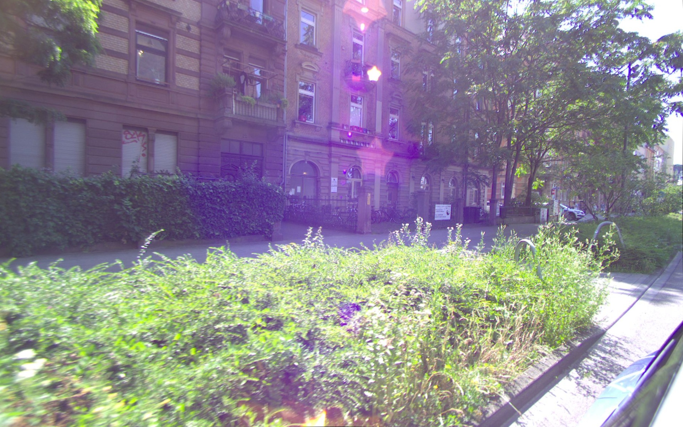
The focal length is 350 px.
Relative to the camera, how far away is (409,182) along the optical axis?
2445 cm

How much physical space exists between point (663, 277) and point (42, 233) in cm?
1297

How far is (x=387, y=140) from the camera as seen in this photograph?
22.9 meters

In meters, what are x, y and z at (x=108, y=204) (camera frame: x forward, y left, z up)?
(7.92, 5.13, 0.10)

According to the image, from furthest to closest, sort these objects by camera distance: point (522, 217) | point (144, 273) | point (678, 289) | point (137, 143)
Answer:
point (522, 217)
point (137, 143)
point (678, 289)
point (144, 273)

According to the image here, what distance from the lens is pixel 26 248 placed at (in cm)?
689

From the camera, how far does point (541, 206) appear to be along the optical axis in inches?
961

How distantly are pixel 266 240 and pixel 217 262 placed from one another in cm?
331

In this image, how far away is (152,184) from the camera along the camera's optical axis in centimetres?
836

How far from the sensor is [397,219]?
22.2m

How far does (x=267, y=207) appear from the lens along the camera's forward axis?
1045cm

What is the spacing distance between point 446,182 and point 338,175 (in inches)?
445

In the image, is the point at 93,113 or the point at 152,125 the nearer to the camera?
the point at 93,113

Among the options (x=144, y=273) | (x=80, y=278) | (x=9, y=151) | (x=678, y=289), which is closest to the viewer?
(x=80, y=278)

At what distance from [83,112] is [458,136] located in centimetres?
1455

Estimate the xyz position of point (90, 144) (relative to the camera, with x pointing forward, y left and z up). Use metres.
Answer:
(12.54, 8.76, 2.22)

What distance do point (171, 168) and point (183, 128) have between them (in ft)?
5.36

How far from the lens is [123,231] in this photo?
26.5ft

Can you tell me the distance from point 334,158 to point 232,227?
1076cm

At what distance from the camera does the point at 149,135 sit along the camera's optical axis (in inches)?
544

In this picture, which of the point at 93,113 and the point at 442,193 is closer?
the point at 93,113

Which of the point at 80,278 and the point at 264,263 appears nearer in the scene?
the point at 80,278

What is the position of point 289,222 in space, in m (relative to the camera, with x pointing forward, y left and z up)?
(16.79, 2.26, -0.60)
